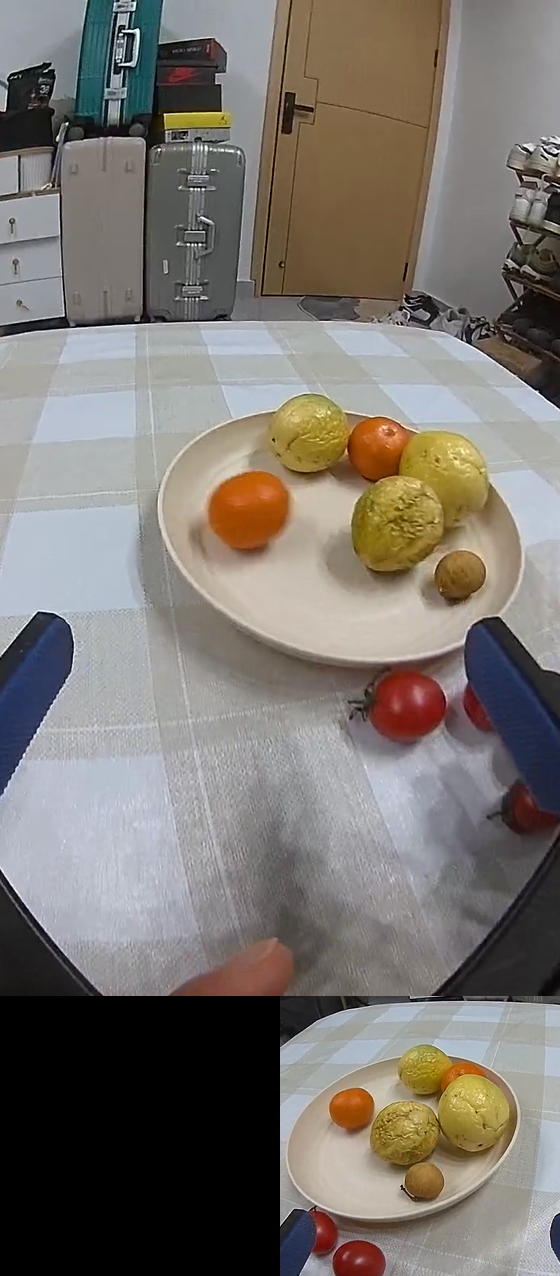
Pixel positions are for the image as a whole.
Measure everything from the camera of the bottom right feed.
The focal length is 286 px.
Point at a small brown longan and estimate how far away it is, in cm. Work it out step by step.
Pixel: (424, 1180)
Edges: (404, 1181), (443, 1181)
Apparent size = 443 - 404 = 39 px
Actual size ≈ 2.7 cm
Depth = focal length · actual size / apparent size = 286 · 2.7 / 39 = 19.8 cm
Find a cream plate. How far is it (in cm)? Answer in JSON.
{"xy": [336, 1181], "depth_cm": 22.6}
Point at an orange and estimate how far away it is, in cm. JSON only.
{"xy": [351, 1108], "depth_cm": 24.7}
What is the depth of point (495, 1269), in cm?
15.9
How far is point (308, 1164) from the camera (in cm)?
23.3
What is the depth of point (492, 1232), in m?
0.179
